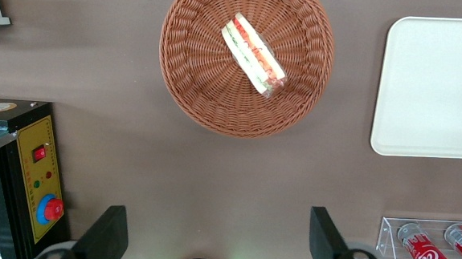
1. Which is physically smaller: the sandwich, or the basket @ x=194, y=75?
sandwich
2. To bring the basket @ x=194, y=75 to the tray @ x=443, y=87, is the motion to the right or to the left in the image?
right
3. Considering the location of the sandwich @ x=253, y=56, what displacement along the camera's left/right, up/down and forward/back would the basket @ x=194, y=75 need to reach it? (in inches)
4.2 right, then 0.7 up, then 4.0 back
